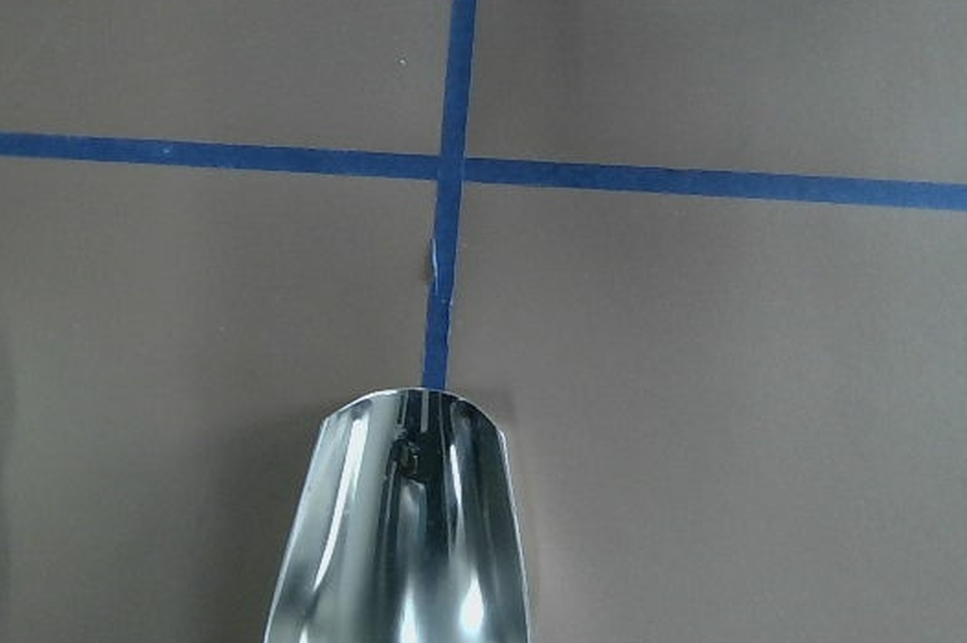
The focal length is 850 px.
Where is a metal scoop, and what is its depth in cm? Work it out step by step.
Position in the image: (398, 636)
Endpoints: (276, 592), (524, 592)
Span in the image = 524 - 276 = 248 px
True span ≈ 9.4 cm
Depth = focal length · true span / span in the image = 850 · 9.4 / 248 = 32.2 cm
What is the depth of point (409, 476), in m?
0.324
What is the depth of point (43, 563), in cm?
36.1
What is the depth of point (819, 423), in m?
0.334
